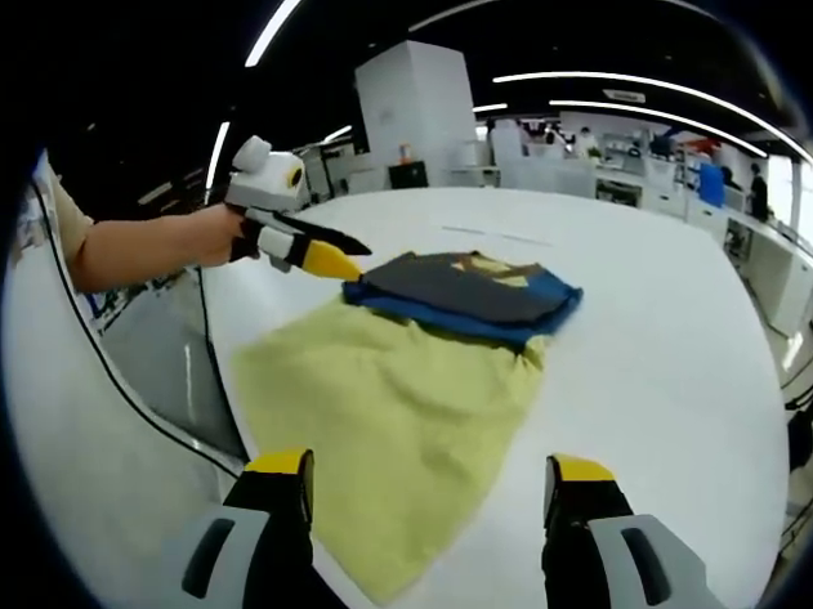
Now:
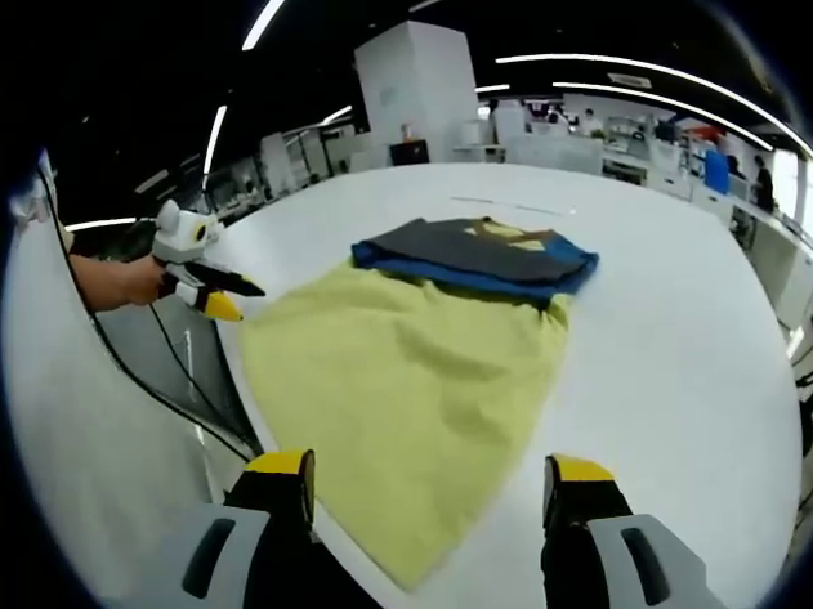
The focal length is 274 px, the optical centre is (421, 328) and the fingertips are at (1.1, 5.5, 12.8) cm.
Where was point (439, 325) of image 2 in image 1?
[420, 366]
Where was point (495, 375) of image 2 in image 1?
[467, 419]
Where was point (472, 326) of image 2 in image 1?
[449, 369]
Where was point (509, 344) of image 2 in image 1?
[483, 388]
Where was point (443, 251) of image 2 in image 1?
[430, 289]
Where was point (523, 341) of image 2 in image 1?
[497, 385]
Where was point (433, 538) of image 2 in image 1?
[406, 561]
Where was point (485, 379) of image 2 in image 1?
[457, 423]
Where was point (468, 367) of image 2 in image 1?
[442, 411]
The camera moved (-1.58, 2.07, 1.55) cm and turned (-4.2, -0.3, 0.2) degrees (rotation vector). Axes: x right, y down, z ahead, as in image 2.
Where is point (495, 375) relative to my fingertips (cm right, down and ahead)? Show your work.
In image 1: (467, 419)
Lens distortion: small
Without the rotation = (467, 419) rotated by (4.2, 0.3, -0.2) degrees = (468, 397)
Parallax in x = 468 - 495 = -27 px
Pixels from centre = 468 - 421 = 47 px
Depth = (focal length * move right - pixels from centre * move ahead) / parallax = (274 * (-1.58) - 47 * 1.55) / (-27) = (-432.92 - 72.85) / (-27) = -505.77 / (-27) = 18.7 cm
Right of the camera ~ 5.2 cm
Down from the camera ~ 3.4 cm
Offset = (right, down, depth) - fingertips = (5.2, 3.4, 18.7) - (1.1, 5.5, 12.8) = (4.1, -2.1, 5.9) cm
Would closing now pinch that exact spot? no
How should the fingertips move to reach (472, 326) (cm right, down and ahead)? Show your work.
In image 1: (449, 369)
Lens distortion: small
Without the rotation = (449, 369) rotated by (4.2, 0.3, -0.2) degrees = (450, 349)
Parallax in y = 349 - 326 = 23 px
Pixels from centre = 349 - 328 = 21 px
Depth = (focal length * move down - pixels from centre * move ahead) / parallax = (274 * 2.07 - 21 * 1.55) / 23 = (567.18 - 32.55) / 23 = 534.63 / 23 = 23.2 cm
Right of the camera = (x - centre x) * depth / focal length = (472 - 421) * 23.2 / 274 = 4.3 cm
Down from the camera = (y - centre y) * depth / focal length = (326 - 328) * 23.2 / 274 = -0.2 cm
Offset = (right, down, depth) - fingertips = (4.3, -0.2, 23.2) - (1.1, 5.5, 12.8) = (3.2, -5.7, 10.4) cm
Would closing now pinch that exact spot? no
